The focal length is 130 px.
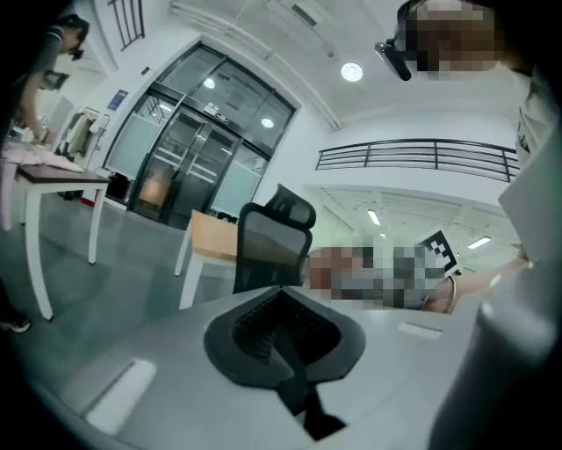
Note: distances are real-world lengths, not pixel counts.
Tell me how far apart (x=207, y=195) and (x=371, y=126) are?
15.251 ft

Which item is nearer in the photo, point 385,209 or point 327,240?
point 385,209

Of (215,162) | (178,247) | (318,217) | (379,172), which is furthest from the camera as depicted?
(318,217)

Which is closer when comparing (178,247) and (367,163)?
(178,247)

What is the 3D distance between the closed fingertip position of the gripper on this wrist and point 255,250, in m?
0.470

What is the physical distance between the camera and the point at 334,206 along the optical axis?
4.921 meters

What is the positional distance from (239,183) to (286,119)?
2.488m

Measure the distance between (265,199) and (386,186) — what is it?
2653 millimetres

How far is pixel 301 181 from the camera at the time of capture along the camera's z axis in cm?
378.2

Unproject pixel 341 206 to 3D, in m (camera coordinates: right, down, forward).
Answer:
(2.437, -0.645, 5.078)

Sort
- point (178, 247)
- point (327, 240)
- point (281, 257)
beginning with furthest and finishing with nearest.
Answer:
1. point (327, 240)
2. point (178, 247)
3. point (281, 257)

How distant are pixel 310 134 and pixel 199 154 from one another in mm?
3138

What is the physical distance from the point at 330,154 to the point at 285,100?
2.150m

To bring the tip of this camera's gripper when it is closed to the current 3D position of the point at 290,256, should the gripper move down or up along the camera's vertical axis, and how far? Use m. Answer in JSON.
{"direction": "down", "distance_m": 0.133}

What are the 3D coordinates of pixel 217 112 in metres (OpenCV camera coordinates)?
(-1.391, -2.425, 2.276)

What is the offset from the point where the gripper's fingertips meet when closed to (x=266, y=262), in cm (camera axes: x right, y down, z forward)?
(-7.3, 13.3, 48.8)

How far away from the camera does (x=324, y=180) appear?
3.283 metres

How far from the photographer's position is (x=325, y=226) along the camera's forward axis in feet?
16.422

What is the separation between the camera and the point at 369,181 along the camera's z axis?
92.53 inches

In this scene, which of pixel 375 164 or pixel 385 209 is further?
pixel 385 209

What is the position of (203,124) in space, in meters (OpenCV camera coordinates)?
(-1.664, -2.108, 2.253)

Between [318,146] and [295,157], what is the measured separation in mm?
1066

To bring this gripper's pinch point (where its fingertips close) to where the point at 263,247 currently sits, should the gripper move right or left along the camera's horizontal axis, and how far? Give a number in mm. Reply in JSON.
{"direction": "left", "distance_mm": 83}

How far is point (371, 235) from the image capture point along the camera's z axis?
5.486 m

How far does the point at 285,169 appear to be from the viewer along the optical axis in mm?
3414

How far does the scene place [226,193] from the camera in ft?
9.749

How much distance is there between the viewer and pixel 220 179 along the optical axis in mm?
2790
